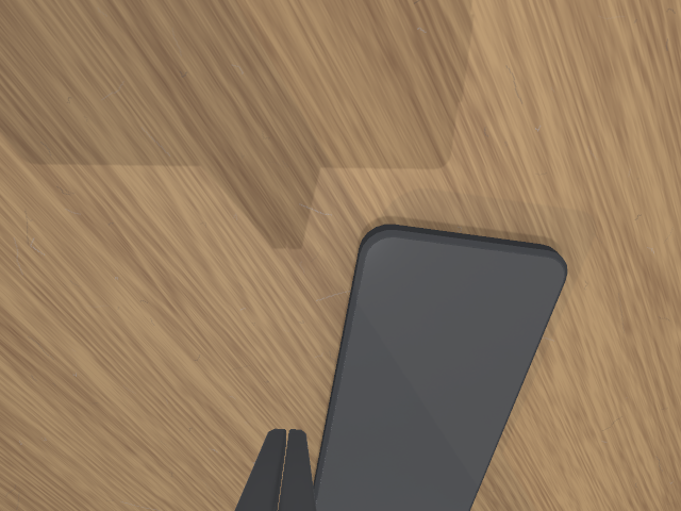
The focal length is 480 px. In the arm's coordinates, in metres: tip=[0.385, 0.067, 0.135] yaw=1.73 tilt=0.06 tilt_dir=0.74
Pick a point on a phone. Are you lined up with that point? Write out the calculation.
Phone: at (430, 366)
Spot straight below the gripper: (299, 297)
Gap right in the image ≈ 0.051 m
Gap up in the image ≈ -0.025 m
Image right, in the arm's axes = (cos(yaw), sin(yaw)) = (cos(1.73), sin(1.73)) = (-0.159, 0.987)
Image up, in the arm's axes = (-sin(yaw), cos(yaw)) = (-0.987, -0.159)
Move = gap right × image right + gap up × image up = 0.051 × (-0.159, 0.987) + (-0.025) × (-0.987, -0.159) = (0.017, 0.054) m
Target = tip + move = (0.385, 0.067) + (0.017, 0.054) = (0.402, 0.121) m
Distance to move = √(0.017² + 0.054²) = 0.057 m
Lined up (within 0.02 m)? 0.057 ≥ 0.02, so no
